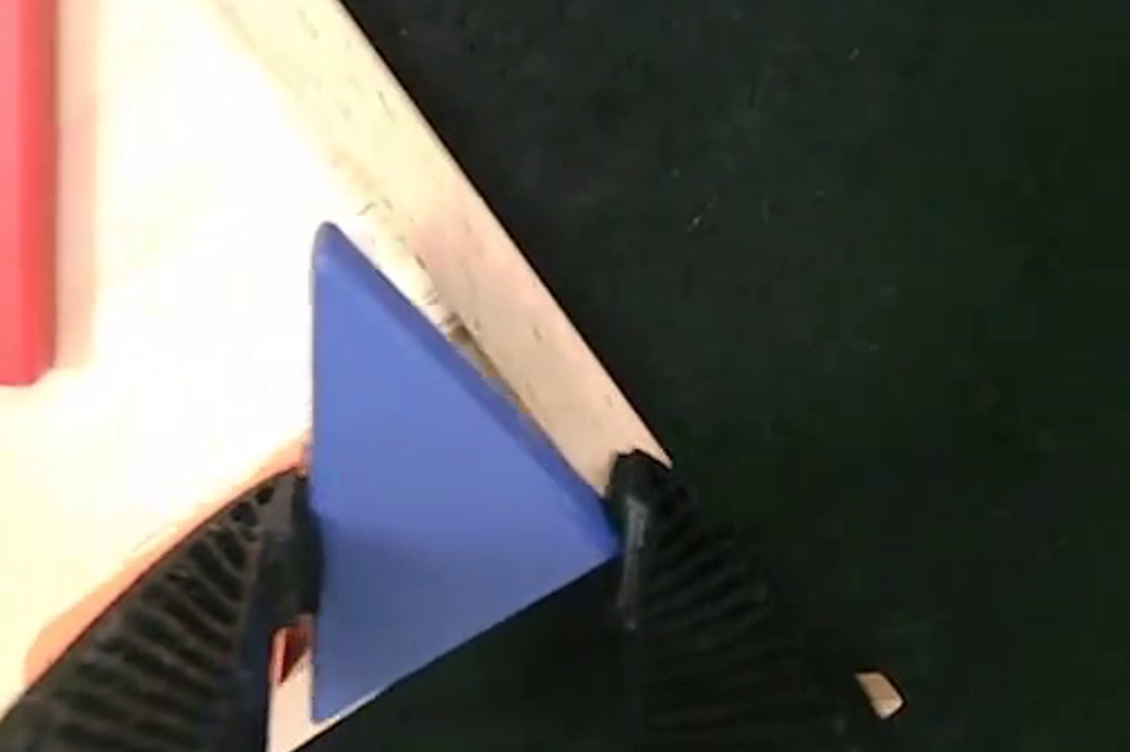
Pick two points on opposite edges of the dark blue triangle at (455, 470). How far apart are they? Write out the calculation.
Actual span ≈ 3.1 cm
Opposite edges: (310, 472), (571, 469)
Span in pixels = √((571 - 310)² + (472 - 469)²) = 261 px
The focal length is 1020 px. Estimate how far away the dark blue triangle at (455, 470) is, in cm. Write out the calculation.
Distance = focal length · actual span / span in pixels = 1020 · 3.1 / 261 = 12.1 cm
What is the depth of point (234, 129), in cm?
12.5
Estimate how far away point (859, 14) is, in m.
0.127
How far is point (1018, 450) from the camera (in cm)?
14.8
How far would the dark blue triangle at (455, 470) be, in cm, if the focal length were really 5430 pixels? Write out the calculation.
Distance = focal length · actual span / span in pixels = 5430 · 3.1 / 261 = 64.5 cm
